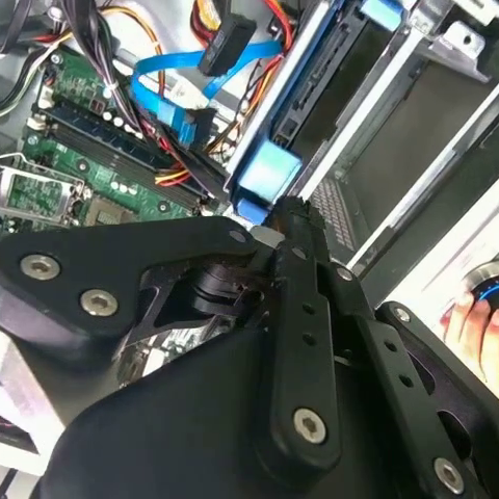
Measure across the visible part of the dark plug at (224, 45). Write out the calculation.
Real size ≈ 1.2 cm
Edge pixels: (212, 40), (240, 53)
Size in the image = sqrt((240 - 212)^2 + (53 - 40)^2) = 31 px
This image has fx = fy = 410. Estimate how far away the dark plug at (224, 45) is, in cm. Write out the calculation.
Distance = focal length * real size / size in the image = 410 * 1.2 / 31 = 15.9 cm
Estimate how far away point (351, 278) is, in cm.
12.6
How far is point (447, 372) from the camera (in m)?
0.103
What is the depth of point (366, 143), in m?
0.345
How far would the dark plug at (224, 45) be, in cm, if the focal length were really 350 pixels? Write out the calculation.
Distance = focal length * real size / size in the image = 350 * 1.2 / 31 = 13.5 cm
